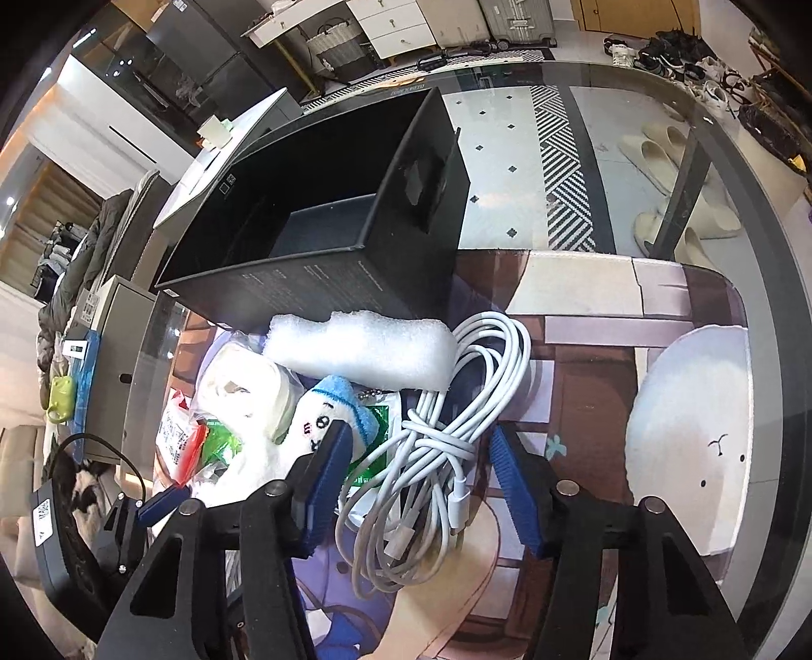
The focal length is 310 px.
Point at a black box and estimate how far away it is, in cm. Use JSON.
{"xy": [342, 214], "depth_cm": 20.8}
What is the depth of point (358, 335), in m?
0.119
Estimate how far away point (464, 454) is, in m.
0.111
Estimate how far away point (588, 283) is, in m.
0.133
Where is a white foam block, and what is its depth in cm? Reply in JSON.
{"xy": [370, 349], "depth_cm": 11.6}
